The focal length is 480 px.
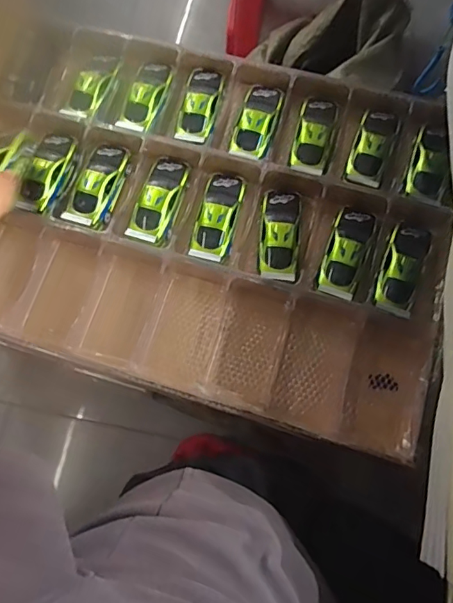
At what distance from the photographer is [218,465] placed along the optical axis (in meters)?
0.476

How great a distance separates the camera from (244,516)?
1.281 feet

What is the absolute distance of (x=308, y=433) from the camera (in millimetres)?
515

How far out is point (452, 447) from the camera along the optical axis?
34.2 cm

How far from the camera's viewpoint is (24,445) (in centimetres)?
105.5

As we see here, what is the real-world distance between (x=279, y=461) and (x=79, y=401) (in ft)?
2.418

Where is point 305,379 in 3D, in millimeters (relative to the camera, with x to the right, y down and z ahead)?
(95, 94, 579)

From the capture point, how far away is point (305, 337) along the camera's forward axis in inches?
23.23

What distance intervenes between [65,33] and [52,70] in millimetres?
52

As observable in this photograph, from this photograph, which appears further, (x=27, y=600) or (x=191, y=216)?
(x=191, y=216)

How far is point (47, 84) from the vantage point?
0.665 meters

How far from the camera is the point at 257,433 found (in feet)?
2.765

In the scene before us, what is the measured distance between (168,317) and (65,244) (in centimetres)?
16.8

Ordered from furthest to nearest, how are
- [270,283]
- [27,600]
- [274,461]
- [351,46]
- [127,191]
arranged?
[351,46] → [127,191] → [270,283] → [274,461] → [27,600]

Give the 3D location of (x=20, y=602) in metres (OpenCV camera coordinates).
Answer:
(-0.073, 0.106, 0.170)

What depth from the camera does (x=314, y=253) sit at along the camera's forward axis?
62.2 cm

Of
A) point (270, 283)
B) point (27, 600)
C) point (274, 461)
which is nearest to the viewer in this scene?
point (27, 600)

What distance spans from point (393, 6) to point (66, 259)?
747 millimetres

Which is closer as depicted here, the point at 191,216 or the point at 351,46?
the point at 191,216

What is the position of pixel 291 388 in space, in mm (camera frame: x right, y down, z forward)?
(77, 103, 574)

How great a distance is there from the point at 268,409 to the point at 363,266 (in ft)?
0.679

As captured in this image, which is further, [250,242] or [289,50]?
[289,50]

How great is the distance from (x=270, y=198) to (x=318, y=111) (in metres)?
0.147
